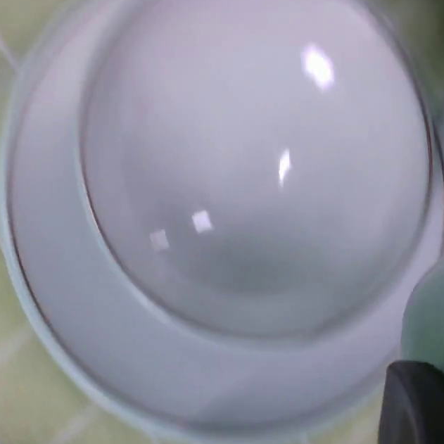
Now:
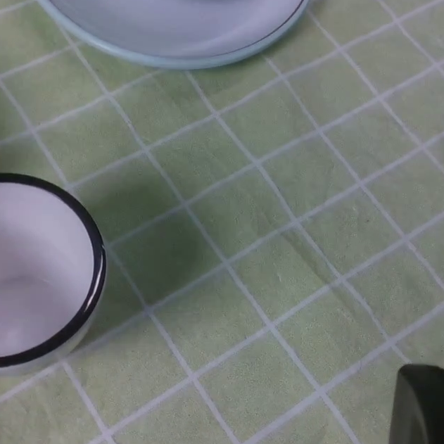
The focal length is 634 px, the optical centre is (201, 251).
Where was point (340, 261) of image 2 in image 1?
out of view
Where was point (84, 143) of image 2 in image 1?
out of view
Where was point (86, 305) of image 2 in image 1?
out of view
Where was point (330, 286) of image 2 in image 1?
out of view
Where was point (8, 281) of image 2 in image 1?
out of view
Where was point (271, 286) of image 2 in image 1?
out of view
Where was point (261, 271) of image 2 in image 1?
out of view
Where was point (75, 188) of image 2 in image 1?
out of view
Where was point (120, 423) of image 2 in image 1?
out of view
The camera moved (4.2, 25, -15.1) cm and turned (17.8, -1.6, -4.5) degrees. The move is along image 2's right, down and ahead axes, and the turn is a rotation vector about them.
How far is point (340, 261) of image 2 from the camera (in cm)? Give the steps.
Same point in image 1: out of view, so can't triangulate
Depth ≈ 34.4 cm
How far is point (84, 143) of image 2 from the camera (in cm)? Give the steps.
Same point in image 1: out of view, so can't triangulate
Depth ≈ 34.7 cm
